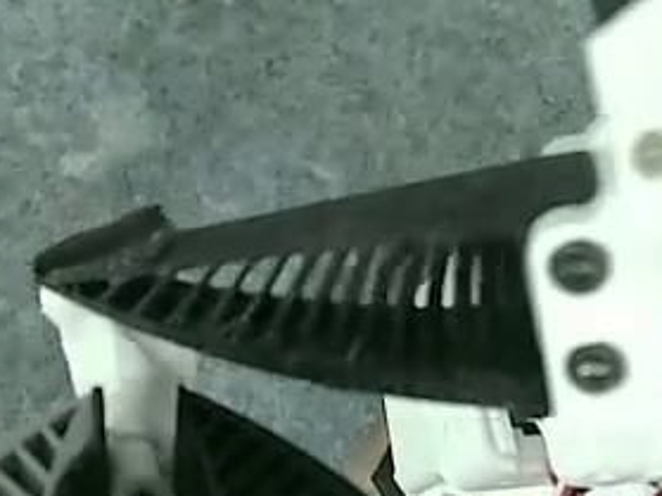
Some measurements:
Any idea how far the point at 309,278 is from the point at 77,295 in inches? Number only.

1.2

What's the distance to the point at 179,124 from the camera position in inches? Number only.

14.0

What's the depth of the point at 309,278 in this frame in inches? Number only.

4.9

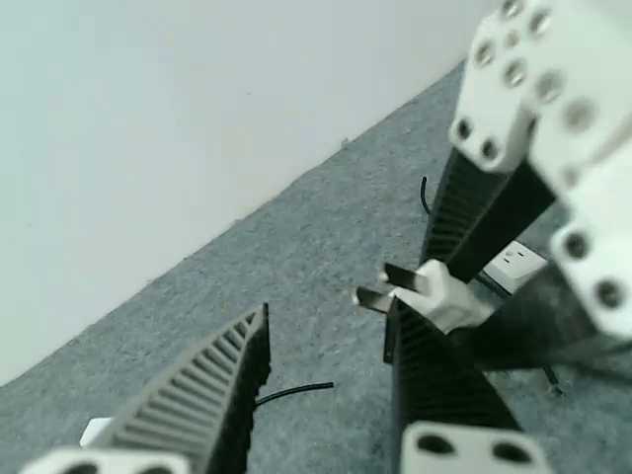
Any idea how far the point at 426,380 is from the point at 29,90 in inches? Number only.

17.2

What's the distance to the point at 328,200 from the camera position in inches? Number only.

20.6

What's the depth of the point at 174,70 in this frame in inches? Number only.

18.1

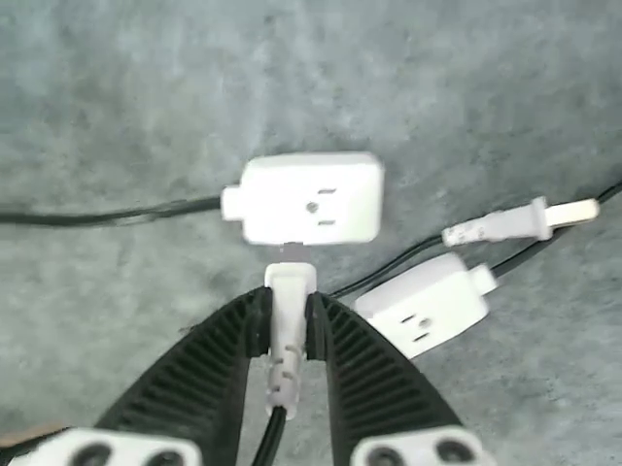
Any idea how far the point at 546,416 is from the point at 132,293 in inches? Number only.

8.7

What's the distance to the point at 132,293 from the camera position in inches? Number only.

8.1

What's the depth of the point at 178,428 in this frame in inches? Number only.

2.8

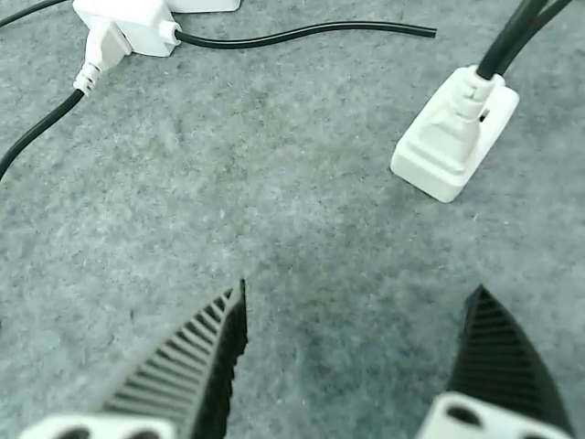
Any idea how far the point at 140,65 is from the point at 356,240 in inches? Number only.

6.3

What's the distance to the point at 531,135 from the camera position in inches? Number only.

6.6

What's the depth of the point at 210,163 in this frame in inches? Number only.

7.8

